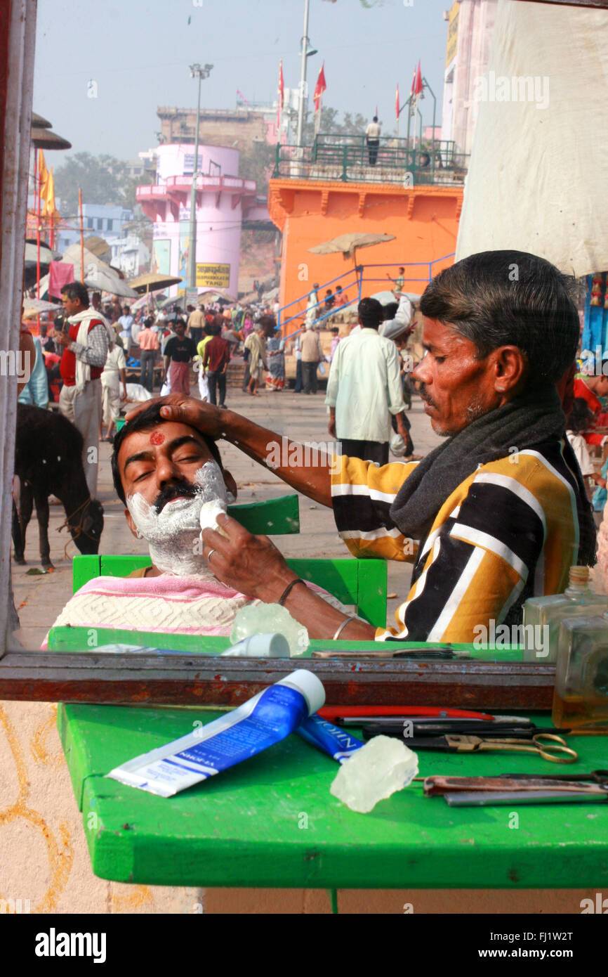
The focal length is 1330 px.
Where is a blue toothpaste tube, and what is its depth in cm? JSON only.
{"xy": [227, 738], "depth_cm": 84.0}
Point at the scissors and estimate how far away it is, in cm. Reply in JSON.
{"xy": [479, 744], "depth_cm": 87.5}
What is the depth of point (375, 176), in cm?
119.5
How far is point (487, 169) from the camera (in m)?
1.30
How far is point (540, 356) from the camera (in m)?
1.08
